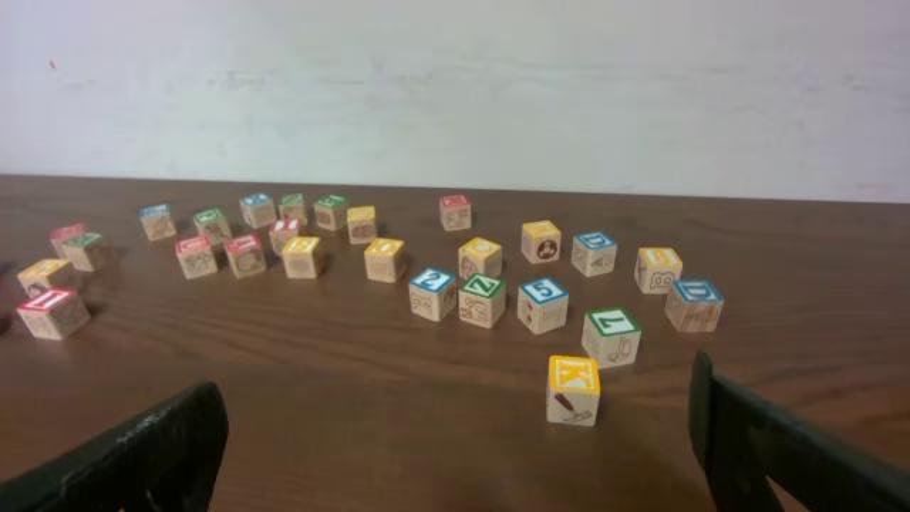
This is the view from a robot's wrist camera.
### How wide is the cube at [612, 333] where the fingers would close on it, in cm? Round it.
I'd estimate 4 cm.

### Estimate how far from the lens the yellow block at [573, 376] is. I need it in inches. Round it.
The camera is 11 in from the yellow block at [573, 376].

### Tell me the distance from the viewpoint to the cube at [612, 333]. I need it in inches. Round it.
Maybe 13 in.

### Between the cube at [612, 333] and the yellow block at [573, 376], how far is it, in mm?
Around 53 mm, point to point.

